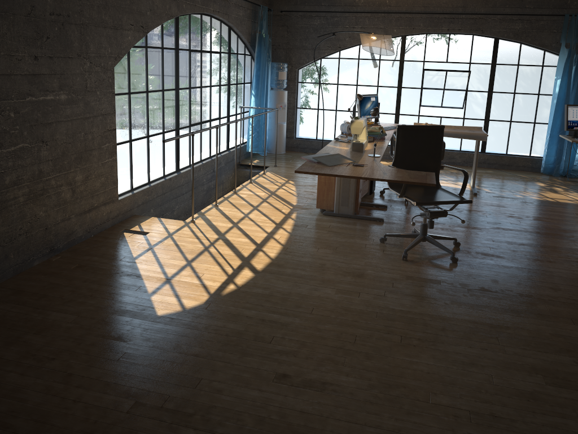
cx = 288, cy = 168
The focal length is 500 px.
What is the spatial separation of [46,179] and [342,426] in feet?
8.72

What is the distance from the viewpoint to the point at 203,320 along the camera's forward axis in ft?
9.48

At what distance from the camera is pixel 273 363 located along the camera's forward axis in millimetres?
2506

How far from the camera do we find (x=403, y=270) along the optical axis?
370 cm

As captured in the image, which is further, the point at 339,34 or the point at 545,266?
the point at 339,34

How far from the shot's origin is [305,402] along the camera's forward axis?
2.22 m

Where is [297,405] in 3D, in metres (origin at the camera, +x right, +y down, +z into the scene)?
(0.04, 1.05, 2.20)

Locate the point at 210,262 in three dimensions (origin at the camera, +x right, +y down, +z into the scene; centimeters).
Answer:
(-58, 70, 371)

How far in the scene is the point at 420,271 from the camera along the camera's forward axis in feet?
12.2

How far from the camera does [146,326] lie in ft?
9.16

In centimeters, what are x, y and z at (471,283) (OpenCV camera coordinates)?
(129, 82, 353)

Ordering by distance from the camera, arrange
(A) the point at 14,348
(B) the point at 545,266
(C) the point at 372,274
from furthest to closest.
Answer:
(B) the point at 545,266 > (C) the point at 372,274 > (A) the point at 14,348

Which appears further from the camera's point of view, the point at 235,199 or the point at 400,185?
the point at 235,199

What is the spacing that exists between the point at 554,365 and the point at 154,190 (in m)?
3.80

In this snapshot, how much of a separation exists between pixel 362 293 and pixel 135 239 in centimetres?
195

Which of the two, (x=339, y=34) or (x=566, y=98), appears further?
(x=339, y=34)

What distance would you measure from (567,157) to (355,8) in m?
3.85

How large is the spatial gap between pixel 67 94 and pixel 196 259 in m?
1.56

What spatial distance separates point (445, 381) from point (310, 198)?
3307mm

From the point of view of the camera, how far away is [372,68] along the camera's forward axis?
22634mm

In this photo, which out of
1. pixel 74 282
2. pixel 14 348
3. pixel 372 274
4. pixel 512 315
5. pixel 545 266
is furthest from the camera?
pixel 545 266

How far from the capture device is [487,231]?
4.69m

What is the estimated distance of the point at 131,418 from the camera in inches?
82.0
